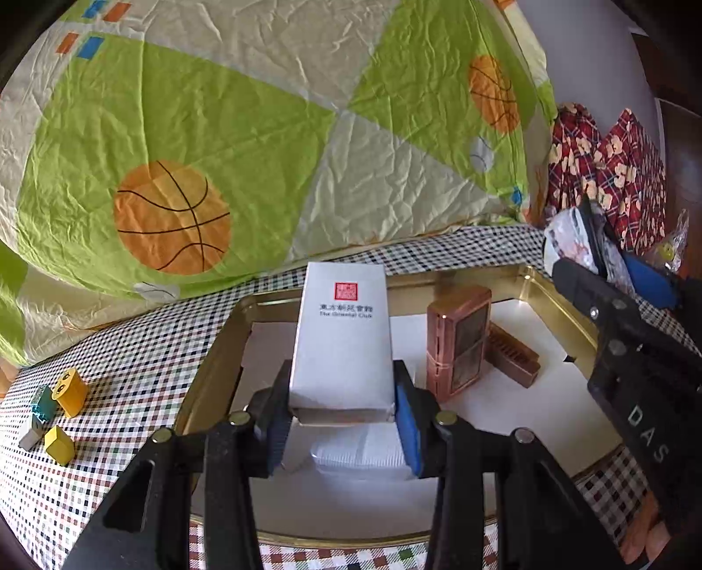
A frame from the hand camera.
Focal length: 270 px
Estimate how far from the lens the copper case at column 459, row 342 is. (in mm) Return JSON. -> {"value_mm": 143}
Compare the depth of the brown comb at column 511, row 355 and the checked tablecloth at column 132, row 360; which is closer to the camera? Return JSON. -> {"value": "brown comb"}
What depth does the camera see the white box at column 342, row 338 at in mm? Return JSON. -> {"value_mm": 111}
